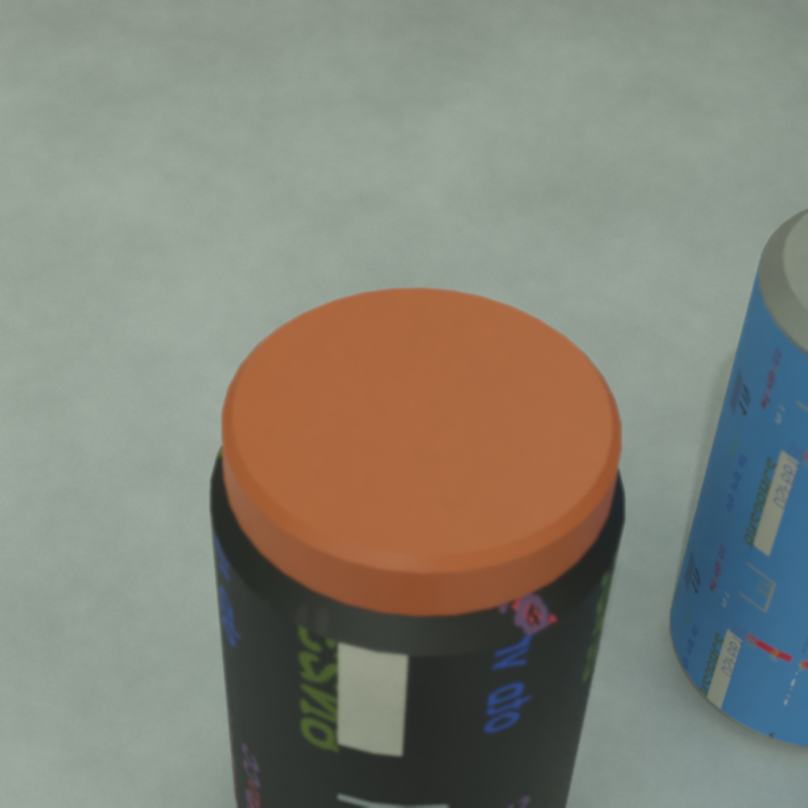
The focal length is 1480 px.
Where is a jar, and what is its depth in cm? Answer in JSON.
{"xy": [413, 554], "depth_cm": 23.6}
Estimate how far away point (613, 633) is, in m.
0.381
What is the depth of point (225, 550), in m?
0.261
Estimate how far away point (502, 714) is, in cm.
26.5
